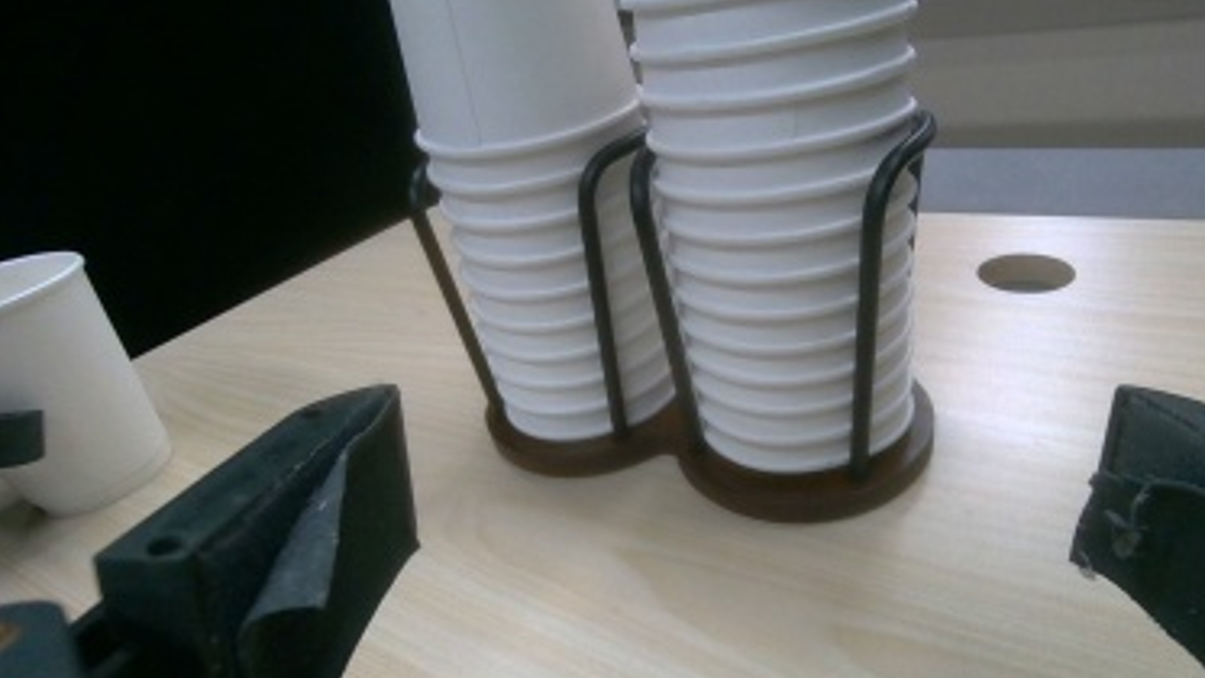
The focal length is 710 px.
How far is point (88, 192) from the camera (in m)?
0.89
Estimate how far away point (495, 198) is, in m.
0.25
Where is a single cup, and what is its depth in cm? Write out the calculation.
Pixel: (59, 385)
Edges: (83, 272), (83, 511)
Apparent size = 511 - 272 = 239 px
Real size ≈ 11.6 cm
Depth = focal length × real size / apparent size = 710 × 11.6 / 239 = 34.5 cm
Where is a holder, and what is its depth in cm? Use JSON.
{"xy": [806, 489], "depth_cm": 25.4}
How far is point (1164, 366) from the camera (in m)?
0.30
